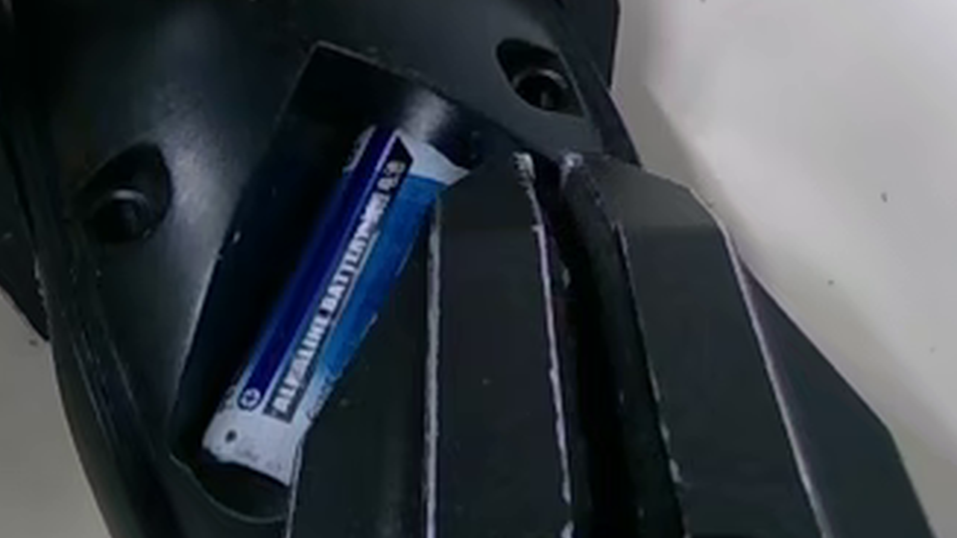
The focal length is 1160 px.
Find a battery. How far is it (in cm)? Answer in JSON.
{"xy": [326, 293], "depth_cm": 9.9}
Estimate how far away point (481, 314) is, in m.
0.070
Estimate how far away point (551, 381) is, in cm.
6.5
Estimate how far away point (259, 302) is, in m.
0.100
